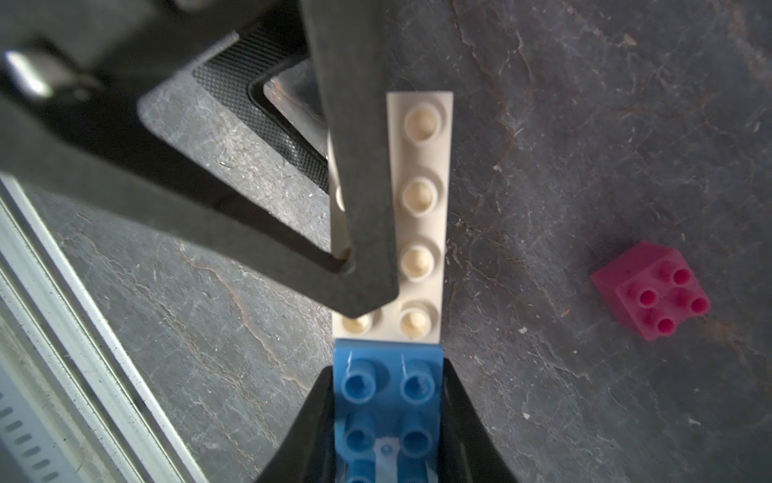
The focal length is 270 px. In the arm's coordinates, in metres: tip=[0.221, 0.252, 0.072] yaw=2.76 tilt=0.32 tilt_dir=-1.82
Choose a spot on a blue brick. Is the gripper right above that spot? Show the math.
Blue brick: pixel (388, 402)
Spot straight below the gripper: (381, 387)
Error right in the picture ≈ 0.003 m
Error up in the picture ≈ 0.011 m, ignoring height (the point only appears below the landing spot because of the viewpoint)
Picture right, in the arm's axes = (cos(yaw), sin(yaw)) = (cos(2.76), sin(2.76)) = (-0.928, 0.372)
Picture up, in the arm's axes = (-sin(yaw), cos(yaw)) = (-0.372, -0.928)
Move = error right × picture right + error up × picture up = 0.003 × (-0.928, 0.372) + 0.011 × (-0.372, -0.928) = (-0.007, -0.009) m
Goal = tip + move = (0.221, 0.252) + (-0.007, -0.009) = (0.214, 0.243) m
Length of the move = √((-0.007)² + (-0.009)²) = 0.011 m
Lined up (within 0.02 m)? 0.011 < 0.02, so yes
